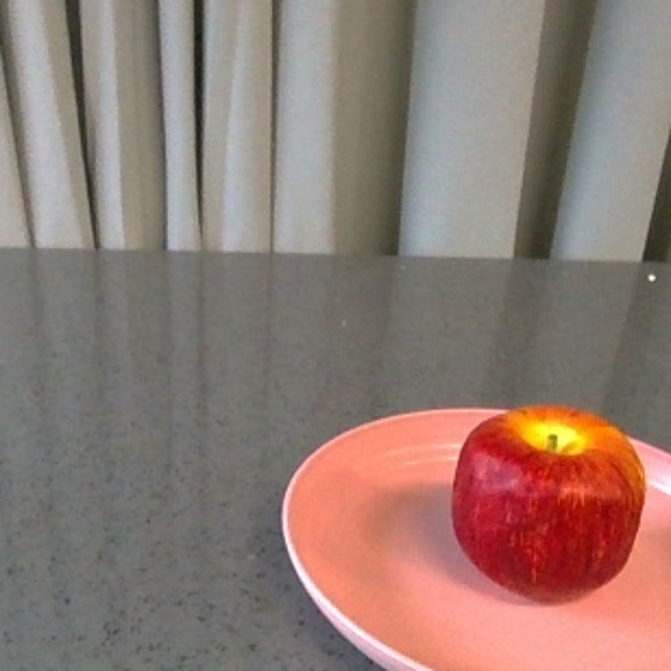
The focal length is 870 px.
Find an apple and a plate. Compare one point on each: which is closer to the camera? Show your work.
Apple: pixel (550, 502), depth ~ 30.2 cm
Plate: pixel (419, 584), depth ~ 34.9 cm
Compare the depths: 30.2 < 34.9
Closer: apple
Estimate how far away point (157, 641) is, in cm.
32.5
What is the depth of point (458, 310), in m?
0.642
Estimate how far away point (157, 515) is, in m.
0.399
